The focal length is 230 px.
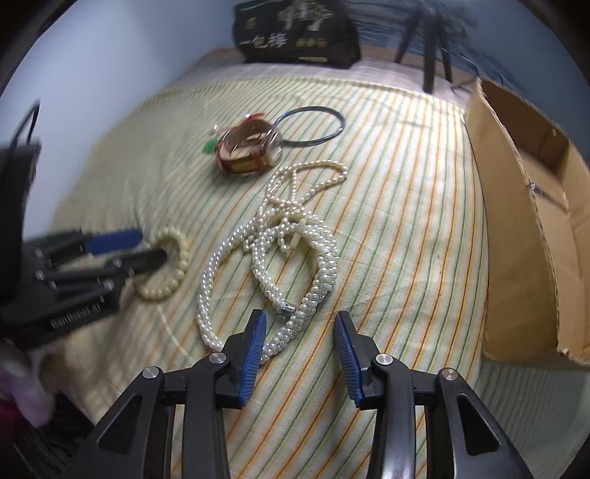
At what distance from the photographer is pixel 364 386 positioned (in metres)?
0.064

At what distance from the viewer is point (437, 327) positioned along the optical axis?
0.108 meters

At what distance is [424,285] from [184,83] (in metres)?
0.549

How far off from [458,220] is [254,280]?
0.483 ft

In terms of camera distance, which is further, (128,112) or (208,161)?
(128,112)

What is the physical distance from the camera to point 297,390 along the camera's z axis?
0.355 feet

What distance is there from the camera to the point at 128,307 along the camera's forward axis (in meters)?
0.145

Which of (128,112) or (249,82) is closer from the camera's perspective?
(249,82)

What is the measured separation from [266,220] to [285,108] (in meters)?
0.154

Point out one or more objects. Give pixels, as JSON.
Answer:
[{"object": "bracelet", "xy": [180, 254]}, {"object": "open cardboard box", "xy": [516, 221]}]

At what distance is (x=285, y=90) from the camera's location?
232 millimetres

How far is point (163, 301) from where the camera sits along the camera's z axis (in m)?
0.143

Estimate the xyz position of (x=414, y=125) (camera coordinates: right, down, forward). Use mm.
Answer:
(118, -132, 178)

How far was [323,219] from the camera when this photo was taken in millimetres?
147

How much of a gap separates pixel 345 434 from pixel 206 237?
6.22 inches

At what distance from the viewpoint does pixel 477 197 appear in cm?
13.4

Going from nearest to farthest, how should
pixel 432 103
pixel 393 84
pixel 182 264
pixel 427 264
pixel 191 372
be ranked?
pixel 191 372 → pixel 427 264 → pixel 182 264 → pixel 432 103 → pixel 393 84

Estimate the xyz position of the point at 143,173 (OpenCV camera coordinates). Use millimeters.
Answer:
(-178, -96, 207)
